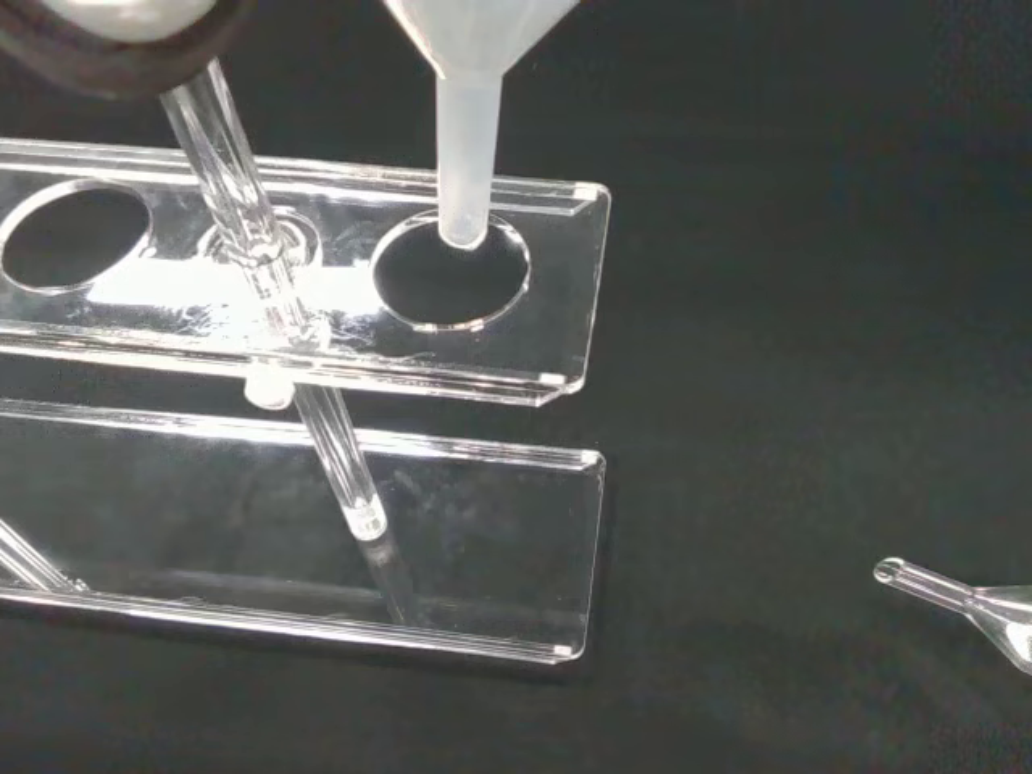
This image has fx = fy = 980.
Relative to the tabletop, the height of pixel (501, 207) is 7.1 in.
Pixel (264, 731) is 0.0 in above the tabletop.
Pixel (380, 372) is 6.9 in above the tabletop.
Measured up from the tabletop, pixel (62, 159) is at 7.2 in.
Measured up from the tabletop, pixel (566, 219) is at 7.1 in.
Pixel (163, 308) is 7.1 in above the tabletop.
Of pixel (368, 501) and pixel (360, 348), pixel (360, 348) is higher.
